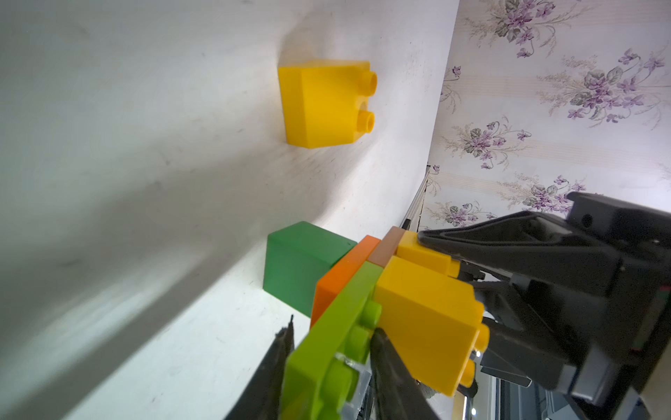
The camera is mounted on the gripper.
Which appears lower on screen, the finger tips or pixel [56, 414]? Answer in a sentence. In the image, pixel [56, 414] appears lower than the finger tips.
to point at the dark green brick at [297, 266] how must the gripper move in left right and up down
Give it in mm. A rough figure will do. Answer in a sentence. Before approaching the dark green brick at [297, 266], the arm must first move 17 millimetres left and 8 millimetres up.
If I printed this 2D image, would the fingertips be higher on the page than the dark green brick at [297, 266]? No.
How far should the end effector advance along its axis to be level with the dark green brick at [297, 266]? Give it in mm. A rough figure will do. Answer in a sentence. The remaining forward travel before the fingers are even with the dark green brick at [297, 266] is 33 millimetres.
